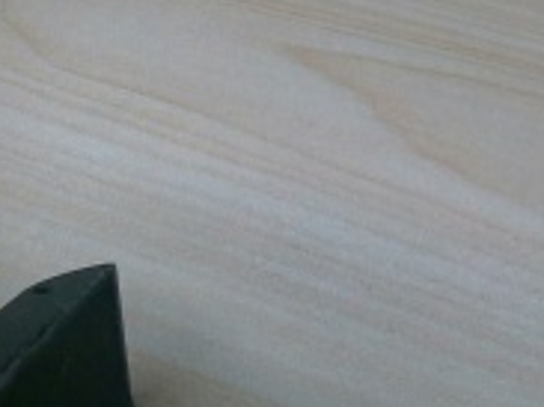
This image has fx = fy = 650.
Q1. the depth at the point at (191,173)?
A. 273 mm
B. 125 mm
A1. B. 125 mm

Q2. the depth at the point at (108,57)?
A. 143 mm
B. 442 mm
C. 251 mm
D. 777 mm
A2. A. 143 mm

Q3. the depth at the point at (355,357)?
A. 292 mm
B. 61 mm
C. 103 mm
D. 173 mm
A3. C. 103 mm

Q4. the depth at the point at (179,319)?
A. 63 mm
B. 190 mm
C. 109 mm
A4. C. 109 mm

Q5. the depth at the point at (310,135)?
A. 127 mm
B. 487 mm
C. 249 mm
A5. A. 127 mm

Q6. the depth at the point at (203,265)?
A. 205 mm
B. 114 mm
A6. B. 114 mm

